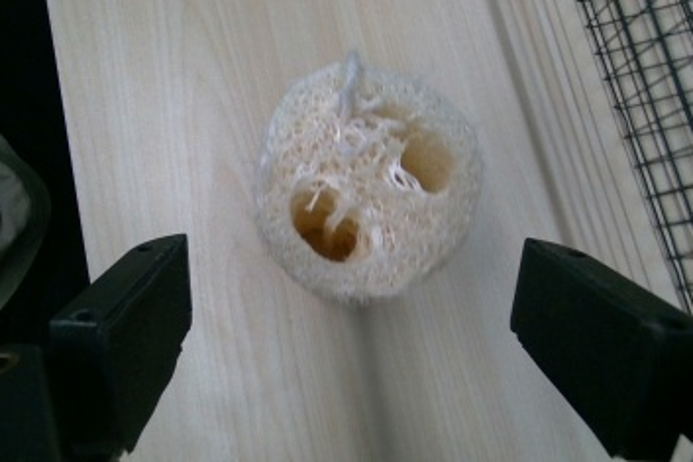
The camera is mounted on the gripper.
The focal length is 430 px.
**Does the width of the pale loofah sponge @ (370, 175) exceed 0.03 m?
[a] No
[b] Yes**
b

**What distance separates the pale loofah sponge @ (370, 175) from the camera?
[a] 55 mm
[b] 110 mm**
b

